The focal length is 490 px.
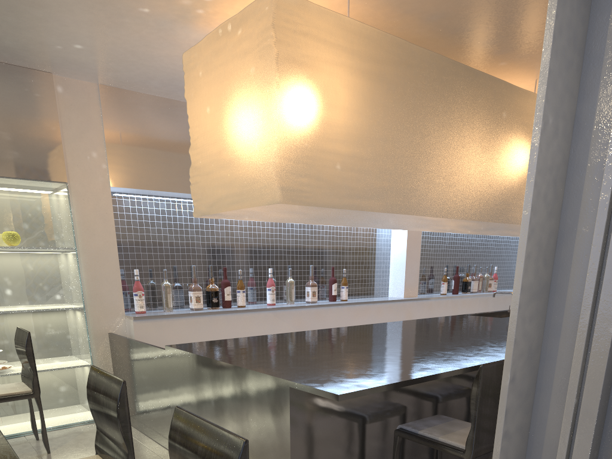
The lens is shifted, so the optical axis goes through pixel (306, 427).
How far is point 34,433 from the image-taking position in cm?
180

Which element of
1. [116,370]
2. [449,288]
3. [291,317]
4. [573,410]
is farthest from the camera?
[449,288]

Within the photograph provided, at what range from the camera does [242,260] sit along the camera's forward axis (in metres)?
2.41

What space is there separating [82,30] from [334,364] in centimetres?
116

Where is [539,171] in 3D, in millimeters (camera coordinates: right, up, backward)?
(253, 277, -532)

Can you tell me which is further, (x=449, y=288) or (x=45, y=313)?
(x=449, y=288)

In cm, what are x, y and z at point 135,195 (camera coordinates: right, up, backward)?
(-70, 96, -203)

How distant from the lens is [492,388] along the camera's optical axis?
1.05m

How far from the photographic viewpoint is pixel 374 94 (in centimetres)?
126

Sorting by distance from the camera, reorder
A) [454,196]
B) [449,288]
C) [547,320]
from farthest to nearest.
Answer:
[449,288] → [454,196] → [547,320]

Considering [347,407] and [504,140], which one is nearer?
[347,407]

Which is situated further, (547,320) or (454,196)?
(454,196)

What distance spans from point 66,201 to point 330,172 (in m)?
1.08

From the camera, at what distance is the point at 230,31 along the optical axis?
117 centimetres

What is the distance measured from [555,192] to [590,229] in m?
0.06

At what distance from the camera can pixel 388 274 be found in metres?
3.06

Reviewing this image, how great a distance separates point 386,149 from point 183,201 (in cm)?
115

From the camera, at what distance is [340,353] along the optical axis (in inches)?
55.1

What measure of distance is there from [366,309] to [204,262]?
93 centimetres

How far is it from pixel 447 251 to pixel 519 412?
305 centimetres

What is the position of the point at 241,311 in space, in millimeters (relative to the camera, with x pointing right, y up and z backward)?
(-293, 526, -2225)

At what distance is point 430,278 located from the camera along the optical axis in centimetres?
331

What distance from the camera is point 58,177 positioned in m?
1.73
